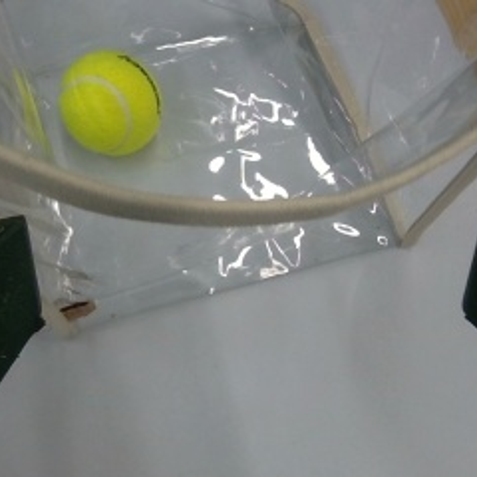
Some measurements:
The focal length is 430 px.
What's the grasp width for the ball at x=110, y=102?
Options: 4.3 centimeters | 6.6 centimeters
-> 6.6 centimeters
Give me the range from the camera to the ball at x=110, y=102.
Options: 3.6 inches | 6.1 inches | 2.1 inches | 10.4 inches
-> 10.4 inches
